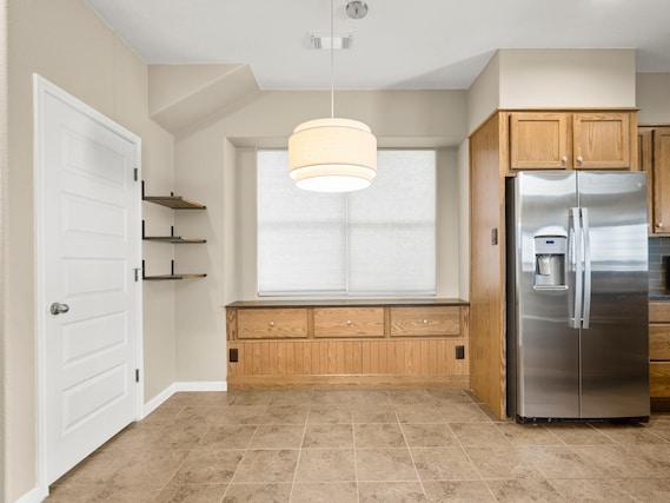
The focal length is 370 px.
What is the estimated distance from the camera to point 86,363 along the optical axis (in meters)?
2.35

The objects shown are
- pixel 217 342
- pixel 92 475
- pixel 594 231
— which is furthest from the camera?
pixel 217 342

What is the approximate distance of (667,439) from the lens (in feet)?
8.28

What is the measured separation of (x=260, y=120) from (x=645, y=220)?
3298 mm

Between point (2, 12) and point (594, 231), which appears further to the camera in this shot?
point (594, 231)

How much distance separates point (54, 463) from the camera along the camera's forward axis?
2.08 metres

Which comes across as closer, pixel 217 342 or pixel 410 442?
pixel 410 442

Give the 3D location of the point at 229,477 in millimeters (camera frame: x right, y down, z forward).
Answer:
(-609, 1300, 2142)

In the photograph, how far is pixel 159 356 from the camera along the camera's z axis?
3285 millimetres

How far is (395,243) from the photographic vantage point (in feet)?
12.9

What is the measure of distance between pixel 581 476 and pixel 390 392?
1.62 m

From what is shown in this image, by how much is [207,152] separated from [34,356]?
223 cm

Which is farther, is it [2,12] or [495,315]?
[495,315]

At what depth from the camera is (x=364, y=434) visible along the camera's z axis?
264 cm

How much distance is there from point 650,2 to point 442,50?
1300 mm

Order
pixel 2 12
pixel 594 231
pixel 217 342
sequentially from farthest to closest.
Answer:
pixel 217 342
pixel 594 231
pixel 2 12

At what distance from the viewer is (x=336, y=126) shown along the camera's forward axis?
69.1 inches

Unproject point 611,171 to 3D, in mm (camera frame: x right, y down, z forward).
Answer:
(2122, -613, 2822)

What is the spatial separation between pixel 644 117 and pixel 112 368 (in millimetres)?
4770

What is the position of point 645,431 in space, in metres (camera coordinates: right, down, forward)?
(2.24, 1.30, 2.65)

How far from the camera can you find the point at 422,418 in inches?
114

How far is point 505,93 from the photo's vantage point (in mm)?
2841

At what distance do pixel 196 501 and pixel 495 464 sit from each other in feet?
5.63
